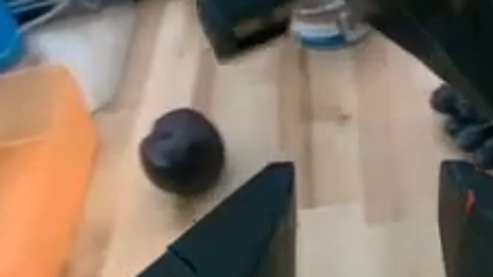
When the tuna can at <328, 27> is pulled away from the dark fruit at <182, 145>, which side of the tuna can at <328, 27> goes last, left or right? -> left
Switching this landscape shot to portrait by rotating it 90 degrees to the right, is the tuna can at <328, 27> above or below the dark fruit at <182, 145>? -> below
